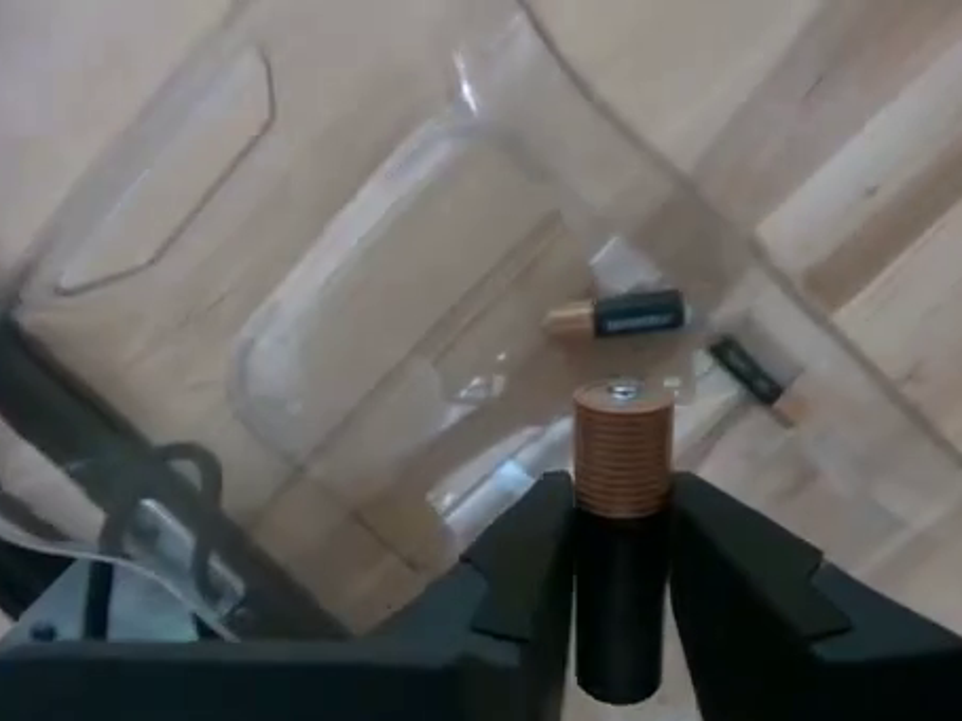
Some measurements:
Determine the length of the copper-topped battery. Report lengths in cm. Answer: 1.8 centimetres
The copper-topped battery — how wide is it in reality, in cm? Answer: 1.3 centimetres
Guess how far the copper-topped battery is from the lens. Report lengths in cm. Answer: 9.0 centimetres
